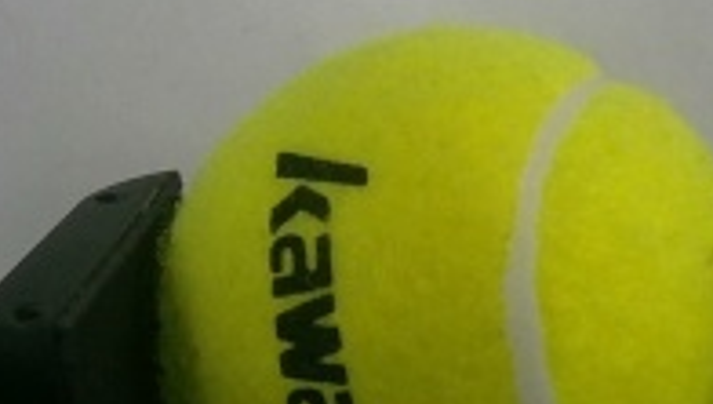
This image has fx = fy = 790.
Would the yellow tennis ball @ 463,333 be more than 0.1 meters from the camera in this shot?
no

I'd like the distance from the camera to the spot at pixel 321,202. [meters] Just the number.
0.074

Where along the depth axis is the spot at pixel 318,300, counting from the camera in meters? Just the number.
0.072

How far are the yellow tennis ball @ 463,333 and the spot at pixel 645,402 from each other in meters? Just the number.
0.018

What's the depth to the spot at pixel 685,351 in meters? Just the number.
0.071

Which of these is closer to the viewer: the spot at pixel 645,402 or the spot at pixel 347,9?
spot at pixel 645,402

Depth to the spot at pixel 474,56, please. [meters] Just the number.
0.080

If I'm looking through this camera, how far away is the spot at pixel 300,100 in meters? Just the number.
0.082

